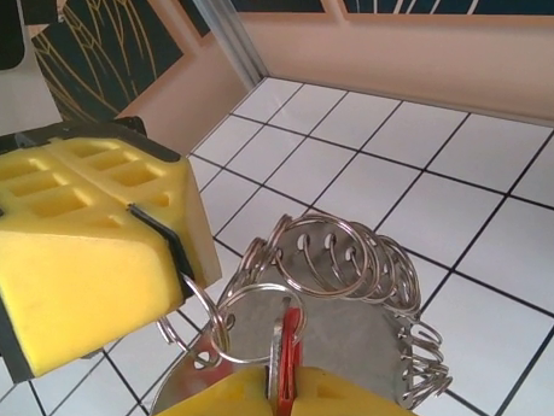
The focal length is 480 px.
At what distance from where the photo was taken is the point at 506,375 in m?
0.37

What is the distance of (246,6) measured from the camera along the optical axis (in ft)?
2.57

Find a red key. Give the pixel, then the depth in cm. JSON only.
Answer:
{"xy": [290, 352], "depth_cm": 8.6}

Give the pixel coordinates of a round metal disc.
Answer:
[369,344]

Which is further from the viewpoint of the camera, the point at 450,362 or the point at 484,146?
the point at 484,146

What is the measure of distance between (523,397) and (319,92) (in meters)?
0.53

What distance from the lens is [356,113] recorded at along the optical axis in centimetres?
67.5

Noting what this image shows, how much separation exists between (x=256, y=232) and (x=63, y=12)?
1.400 ft

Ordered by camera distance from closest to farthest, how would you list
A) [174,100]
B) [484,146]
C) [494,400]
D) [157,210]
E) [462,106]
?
[157,210]
[494,400]
[484,146]
[462,106]
[174,100]

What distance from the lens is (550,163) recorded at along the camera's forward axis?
0.48 metres

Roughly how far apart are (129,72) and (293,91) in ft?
0.88

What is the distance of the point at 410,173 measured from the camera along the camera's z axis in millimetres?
557

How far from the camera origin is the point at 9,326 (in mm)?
96

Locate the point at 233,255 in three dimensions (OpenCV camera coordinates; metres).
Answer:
(-0.055, 0.060, 0.602)

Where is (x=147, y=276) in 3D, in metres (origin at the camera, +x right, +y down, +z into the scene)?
(-0.024, 0.013, 0.088)

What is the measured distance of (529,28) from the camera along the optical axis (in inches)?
18.56

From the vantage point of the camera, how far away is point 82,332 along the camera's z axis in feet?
0.30

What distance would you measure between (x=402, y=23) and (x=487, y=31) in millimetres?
108

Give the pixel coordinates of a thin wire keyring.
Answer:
(256, 286)

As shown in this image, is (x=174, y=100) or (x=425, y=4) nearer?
(x=425, y=4)
